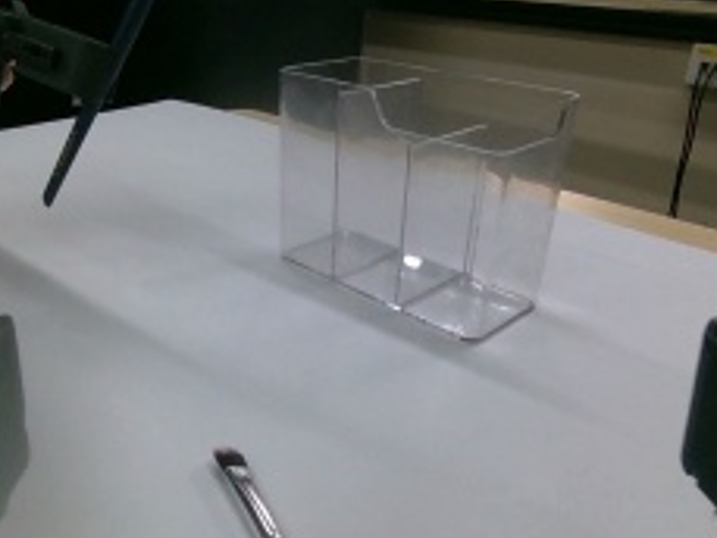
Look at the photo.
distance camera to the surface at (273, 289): 33.8 cm.
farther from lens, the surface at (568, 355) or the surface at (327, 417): The surface at (568, 355).
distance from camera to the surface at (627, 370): 29.1 cm.
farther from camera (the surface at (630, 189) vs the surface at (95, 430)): The surface at (630, 189).
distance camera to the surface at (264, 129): 62.2 cm.
